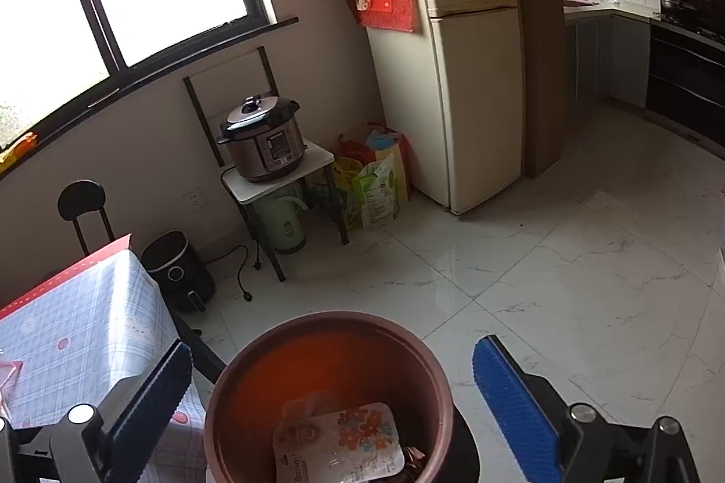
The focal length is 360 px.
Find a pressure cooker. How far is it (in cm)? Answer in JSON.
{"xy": [261, 136], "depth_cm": 112.9}
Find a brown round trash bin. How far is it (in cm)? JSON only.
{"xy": [361, 359], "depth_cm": 41.9}
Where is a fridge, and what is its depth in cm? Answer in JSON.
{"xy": [452, 86], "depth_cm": 112.1}
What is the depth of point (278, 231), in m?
1.507
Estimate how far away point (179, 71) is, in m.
1.219
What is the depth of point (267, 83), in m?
1.421
